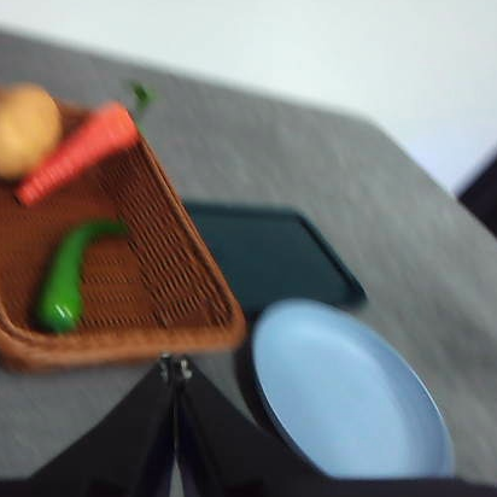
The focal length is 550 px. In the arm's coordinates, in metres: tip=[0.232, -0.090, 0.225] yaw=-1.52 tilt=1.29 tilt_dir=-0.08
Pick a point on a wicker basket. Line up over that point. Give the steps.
Wicker basket: pixel (9, 335)
Where the gripper would land: below the picture
Gap right in the picture ~ -0.035 m
Gap up in the picture ~ 0.133 m
Picture right, in the arm's axes = (cos(yaw), sin(yaw)) = (cos(-1.52), sin(-1.52)) = (0.051, -0.999)
Picture up, in the arm's axes = (-sin(yaw), cos(yaw)) = (0.999, 0.051)
Move = gap right * picture right + gap up * picture up = -0.035 * (0.051, -0.999) + 0.133 * (0.999, 0.051) = (0.131, 0.042) m
New position = tip + move = (0.232, -0.090) + (0.131, 0.042) = (0.363, -0.048) m
Length of the move = sqrt(0.131**2 + 0.042**2) = 0.138 m
Lined up to begin with (within 0.02 m)? 0.138 >= 0.02, so no
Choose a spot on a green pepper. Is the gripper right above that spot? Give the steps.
Green pepper: pixel (66, 275)
Where the gripper would land: below the picture
Gap right in the picture ~ -0.010 m
Gap up in the picture ~ 0.219 m
Picture right, in the arm's axes = (cos(yaw), sin(yaw)) = (cos(-1.52), sin(-1.52)) = (0.051, -0.999)
Picture up, in the arm's axes = (-sin(yaw), cos(yaw)) = (0.999, 0.051)
Move = gap right * picture right + gap up * picture up = -0.010 * (0.051, -0.999) + 0.219 * (0.999, 0.051) = (0.218, 0.021) m
New position = tip + move = (0.232, -0.090) + (0.218, 0.021) = (0.450, -0.069) m
Length of the move = sqrt(0.218**2 + 0.021**2) = 0.219 m
Lined up (within 0.02 m)? 0.219 >= 0.02, so no
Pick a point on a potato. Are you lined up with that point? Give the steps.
Potato: pixel (13, 127)
Where the gripper would land: below the picture
Gap right in the picture ~ -0.082 m
Gap up in the picture ~ 0.329 m
Picture right, in the arm's axes = (cos(yaw), sin(yaw)) = (cos(-1.52), sin(-1.52)) = (0.051, -0.999)
Picture up, in the arm's axes = (-sin(yaw), cos(yaw)) = (0.999, 0.051)
Move = gap right * picture right + gap up * picture up = -0.082 * (0.051, -0.999) + 0.329 * (0.999, 0.051) = (0.324, 0.099) m
New position = tip + move = (0.232, -0.090) + (0.324, 0.099) = (0.556, 0.009) m
Length of the move = sqrt(0.324**2 + 0.099**2) = 0.339 m
Lined up (within 0.02 m)? 0.339 >= 0.02, so no
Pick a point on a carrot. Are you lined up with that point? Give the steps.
Carrot: pixel (76, 153)
Where the gripper would land: below the picture
Gap right in the picture ~ -0.028 m
Gap up in the picture ~ 0.366 m
Picture right, in the arm's axes = (cos(yaw), sin(yaw)) = (cos(-1.52), sin(-1.52)) = (0.051, -0.999)
Picture up, in the arm's axes = (-sin(yaw), cos(yaw)) = (0.999, 0.051)
Move = gap right * picture right + gap up * picture up = -0.028 * (0.051, -0.999) + 0.366 * (0.999, 0.051) = (0.364, 0.047) m
New position = tip + move = (0.232, -0.090) + (0.364, 0.047) = (0.596, -0.043) m
Length of the move = sqrt(0.364**2 + 0.047**2) = 0.367 m
Lined up (within 0.02 m)? 0.367 >= 0.02, so no
